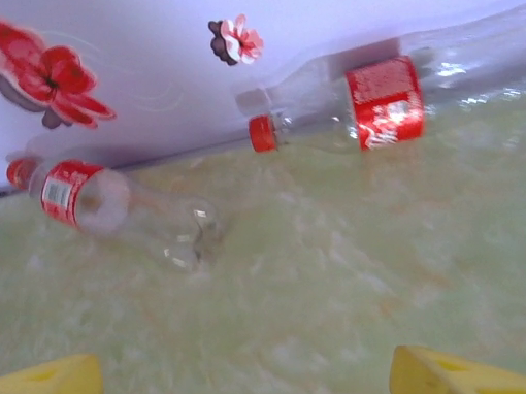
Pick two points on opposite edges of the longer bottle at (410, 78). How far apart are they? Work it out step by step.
Physical span: about 7.6 cm
Endpoints: (400, 39), (424, 134)
Span in the image = sqrt((424 - 400)^2 + (134 - 39)^2) = 98 px
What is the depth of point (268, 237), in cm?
32.7
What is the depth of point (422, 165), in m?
0.309
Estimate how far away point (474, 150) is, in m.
0.301
